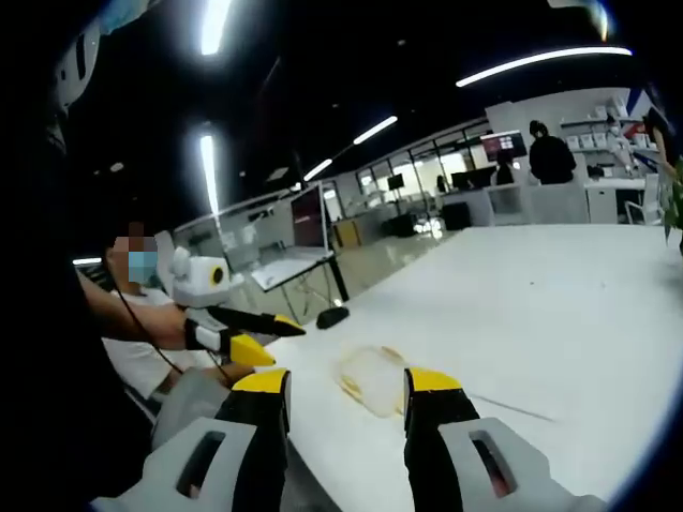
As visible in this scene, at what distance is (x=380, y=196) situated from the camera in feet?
17.391

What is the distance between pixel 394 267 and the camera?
10.664 ft

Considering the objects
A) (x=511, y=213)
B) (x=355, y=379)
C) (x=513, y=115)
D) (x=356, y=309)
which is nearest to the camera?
(x=355, y=379)

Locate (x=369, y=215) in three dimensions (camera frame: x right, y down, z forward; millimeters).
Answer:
(647, -938, 5223)

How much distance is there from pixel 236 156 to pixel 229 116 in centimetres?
124.9

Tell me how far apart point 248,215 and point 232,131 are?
2.931m

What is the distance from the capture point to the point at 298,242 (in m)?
0.987

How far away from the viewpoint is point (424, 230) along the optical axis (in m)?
4.827

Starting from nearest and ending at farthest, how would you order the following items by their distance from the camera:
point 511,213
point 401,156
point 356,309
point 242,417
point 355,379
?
1. point 242,417
2. point 355,379
3. point 356,309
4. point 511,213
5. point 401,156

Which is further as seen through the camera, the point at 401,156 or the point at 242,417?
the point at 401,156

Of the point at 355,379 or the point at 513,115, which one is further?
the point at 513,115

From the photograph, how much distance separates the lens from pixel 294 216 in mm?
1003

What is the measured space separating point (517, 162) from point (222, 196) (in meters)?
5.679

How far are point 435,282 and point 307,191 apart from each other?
1.866 feet

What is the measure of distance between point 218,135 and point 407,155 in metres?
4.404

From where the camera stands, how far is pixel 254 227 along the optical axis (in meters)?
5.302

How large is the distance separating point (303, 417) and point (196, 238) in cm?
579.5

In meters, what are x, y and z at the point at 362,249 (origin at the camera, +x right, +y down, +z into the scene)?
(0.477, -0.155, 5.053)

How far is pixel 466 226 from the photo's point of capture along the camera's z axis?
4.008 metres

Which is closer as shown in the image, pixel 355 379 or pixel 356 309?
pixel 355 379

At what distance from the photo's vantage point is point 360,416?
27.8cm

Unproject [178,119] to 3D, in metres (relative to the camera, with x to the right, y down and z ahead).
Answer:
(-1.779, -1.510, 1.664)

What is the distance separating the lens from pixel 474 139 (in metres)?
4.416
